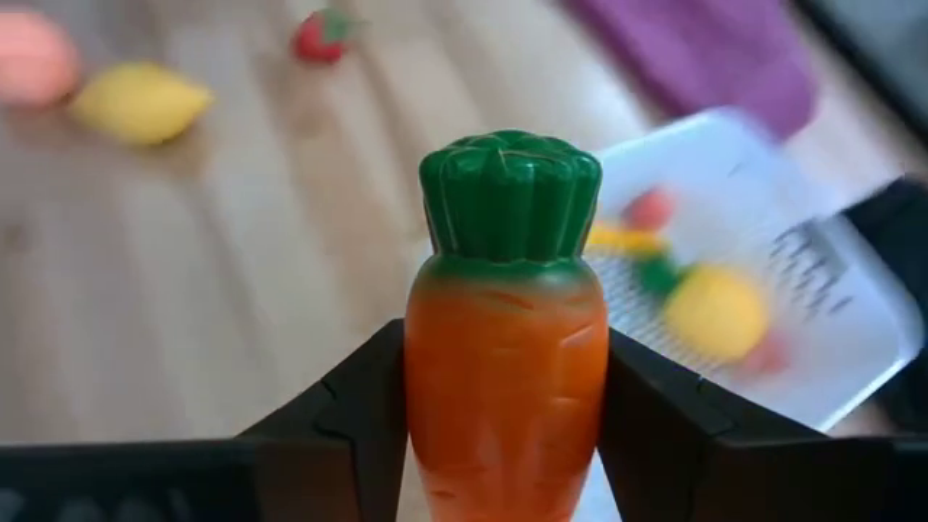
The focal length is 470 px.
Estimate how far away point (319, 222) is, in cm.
28.0
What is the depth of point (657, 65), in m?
0.37
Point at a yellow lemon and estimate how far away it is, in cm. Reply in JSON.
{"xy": [139, 103], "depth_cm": 25.6}
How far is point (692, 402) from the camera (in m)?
0.07
